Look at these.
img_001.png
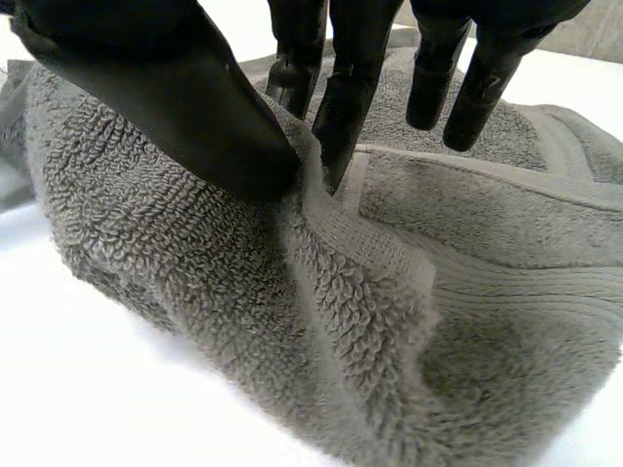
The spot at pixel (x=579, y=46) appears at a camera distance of 23.5 in.
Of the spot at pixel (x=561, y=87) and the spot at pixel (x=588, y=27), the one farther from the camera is the spot at pixel (x=588, y=27).
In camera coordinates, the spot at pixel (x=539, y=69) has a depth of 21.6 in.
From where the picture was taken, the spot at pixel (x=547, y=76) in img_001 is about 20.6 in away.
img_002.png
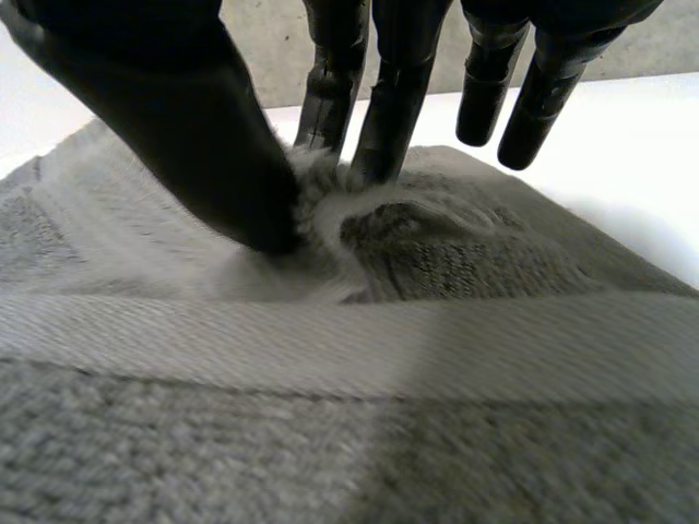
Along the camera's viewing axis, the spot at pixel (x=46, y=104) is 27.3 in out.
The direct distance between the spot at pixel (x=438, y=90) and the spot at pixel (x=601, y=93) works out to 8.1 in.
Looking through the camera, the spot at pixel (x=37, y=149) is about 27.1 in away.
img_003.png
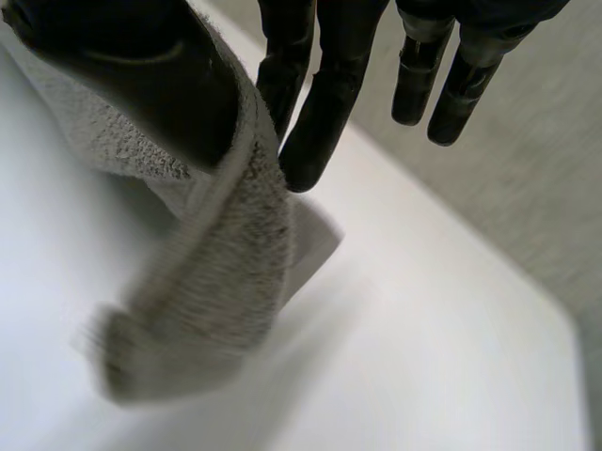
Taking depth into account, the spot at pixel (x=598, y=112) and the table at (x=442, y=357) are 17.4 in apart.
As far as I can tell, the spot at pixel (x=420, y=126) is 26.7 in from the camera.
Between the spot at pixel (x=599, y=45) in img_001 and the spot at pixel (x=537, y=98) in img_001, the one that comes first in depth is the spot at pixel (x=537, y=98) in img_001.
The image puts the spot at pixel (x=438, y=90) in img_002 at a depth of 22.3 in.
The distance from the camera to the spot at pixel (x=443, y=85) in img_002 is 22.1 in.
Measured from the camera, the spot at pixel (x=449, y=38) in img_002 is 21.0 in away.
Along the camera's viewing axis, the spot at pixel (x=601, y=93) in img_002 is 16.5 in out.
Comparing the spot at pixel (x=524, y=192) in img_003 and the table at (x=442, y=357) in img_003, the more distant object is the spot at pixel (x=524, y=192) in img_003.
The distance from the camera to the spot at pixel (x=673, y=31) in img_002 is 16.8 in.
